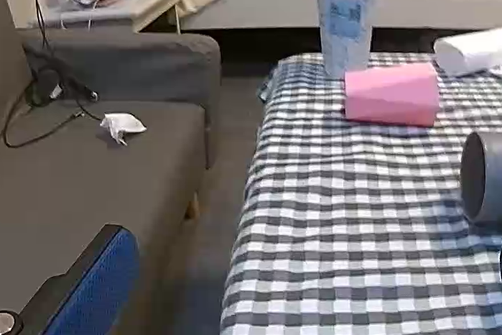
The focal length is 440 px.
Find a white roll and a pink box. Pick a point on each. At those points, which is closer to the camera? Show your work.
White roll: pixel (460, 54), depth ~ 57.5 cm
Pink box: pixel (384, 93), depth ~ 44.6 cm
Compare the depths: 44.6 < 57.5
Closer: pink box
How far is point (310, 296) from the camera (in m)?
0.260
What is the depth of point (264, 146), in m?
0.429
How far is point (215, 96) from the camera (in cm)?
102.3
